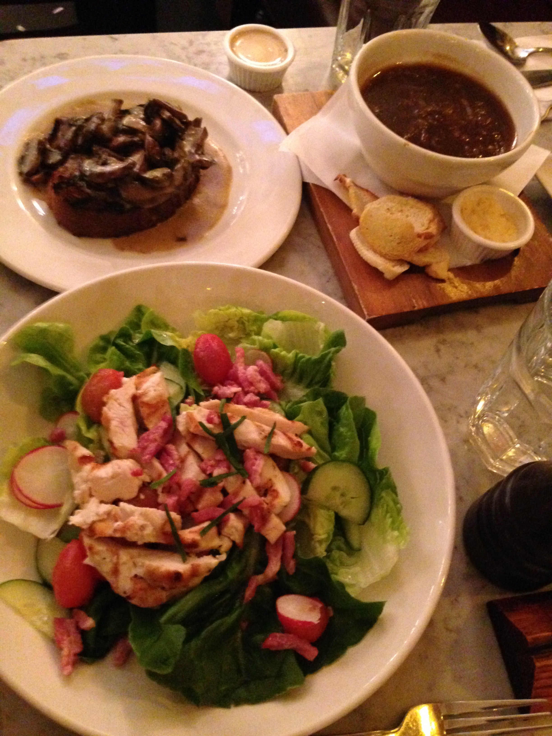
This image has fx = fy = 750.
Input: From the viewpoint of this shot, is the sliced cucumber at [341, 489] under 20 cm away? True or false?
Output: false
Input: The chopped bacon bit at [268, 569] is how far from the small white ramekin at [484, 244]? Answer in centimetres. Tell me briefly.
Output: Around 29 cm.
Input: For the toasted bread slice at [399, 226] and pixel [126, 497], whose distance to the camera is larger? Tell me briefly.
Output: the toasted bread slice at [399, 226]
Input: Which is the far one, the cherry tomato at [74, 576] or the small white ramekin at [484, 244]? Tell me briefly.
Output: the small white ramekin
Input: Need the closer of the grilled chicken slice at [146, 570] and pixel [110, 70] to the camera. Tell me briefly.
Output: The grilled chicken slice at [146, 570] is in front.
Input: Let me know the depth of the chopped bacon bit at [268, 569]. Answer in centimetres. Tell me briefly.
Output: Somewhere near 41 cm.
